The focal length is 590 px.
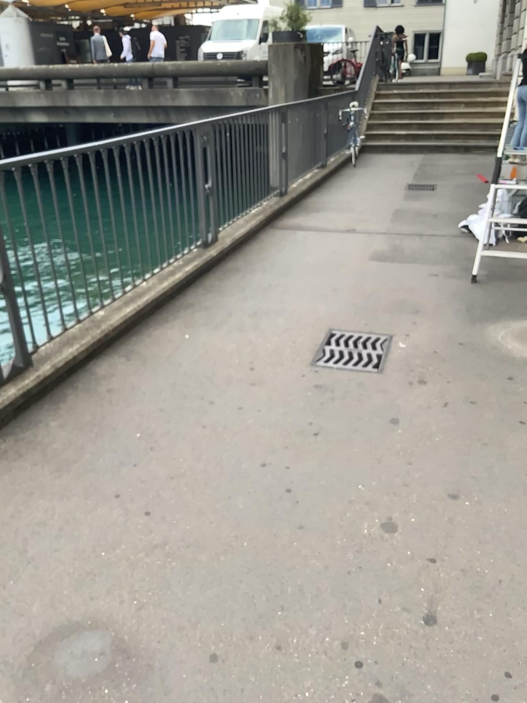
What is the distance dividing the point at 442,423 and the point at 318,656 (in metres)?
1.40

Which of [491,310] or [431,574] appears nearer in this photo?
[431,574]

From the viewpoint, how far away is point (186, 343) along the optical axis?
3701 millimetres

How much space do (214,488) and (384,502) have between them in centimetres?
67

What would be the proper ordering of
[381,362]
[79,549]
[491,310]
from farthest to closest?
[491,310], [381,362], [79,549]

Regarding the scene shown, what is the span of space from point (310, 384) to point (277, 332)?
2.42 feet

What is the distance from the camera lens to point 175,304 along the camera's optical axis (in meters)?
4.34

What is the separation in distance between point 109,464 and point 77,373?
96 centimetres

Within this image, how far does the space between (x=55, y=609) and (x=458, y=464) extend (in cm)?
162

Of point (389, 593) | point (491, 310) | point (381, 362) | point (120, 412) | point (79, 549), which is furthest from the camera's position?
point (491, 310)

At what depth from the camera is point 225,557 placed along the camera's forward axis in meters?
2.02

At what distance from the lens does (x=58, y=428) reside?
2.80 metres

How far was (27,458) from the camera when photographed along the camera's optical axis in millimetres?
2578

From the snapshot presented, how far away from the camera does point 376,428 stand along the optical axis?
2.76m

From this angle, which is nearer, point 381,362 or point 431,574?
point 431,574

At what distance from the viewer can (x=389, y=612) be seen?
5.91ft

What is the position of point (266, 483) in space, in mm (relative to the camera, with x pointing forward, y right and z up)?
(2398, 16, -567)

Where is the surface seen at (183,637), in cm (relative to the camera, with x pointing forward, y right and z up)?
(173, -23, -86)

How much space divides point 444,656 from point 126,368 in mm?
2284

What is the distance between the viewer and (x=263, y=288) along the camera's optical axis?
15.1 feet

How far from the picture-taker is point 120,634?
68.6 inches

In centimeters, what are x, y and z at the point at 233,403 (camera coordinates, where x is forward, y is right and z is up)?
(300, -15, -30)

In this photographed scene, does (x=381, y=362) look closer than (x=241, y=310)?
Yes
